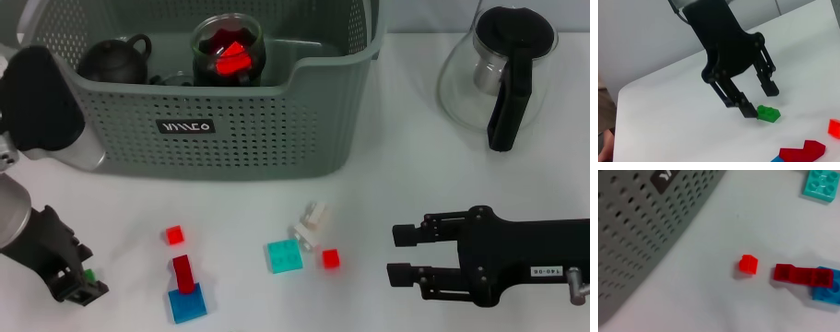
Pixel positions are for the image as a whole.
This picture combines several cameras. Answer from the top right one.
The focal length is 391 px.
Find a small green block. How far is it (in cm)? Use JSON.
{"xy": [768, 114], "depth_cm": 50.1}
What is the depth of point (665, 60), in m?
0.819
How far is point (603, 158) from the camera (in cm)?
140.3
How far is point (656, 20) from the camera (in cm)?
79.5
